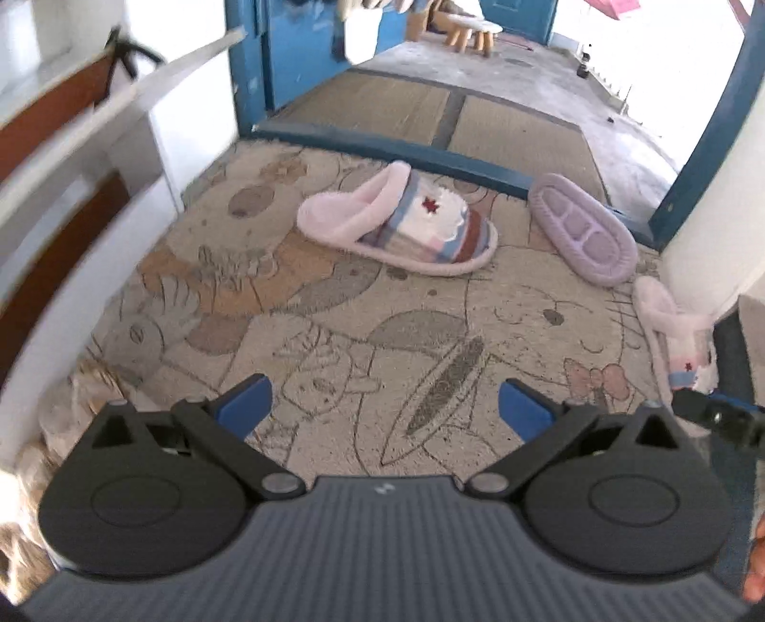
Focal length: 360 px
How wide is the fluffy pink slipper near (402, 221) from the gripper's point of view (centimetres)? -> About 12.5 cm across.
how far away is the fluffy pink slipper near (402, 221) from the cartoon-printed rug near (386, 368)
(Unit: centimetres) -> It comes to 17.5 cm.
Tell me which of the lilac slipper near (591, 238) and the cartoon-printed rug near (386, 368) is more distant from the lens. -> That would be the lilac slipper.
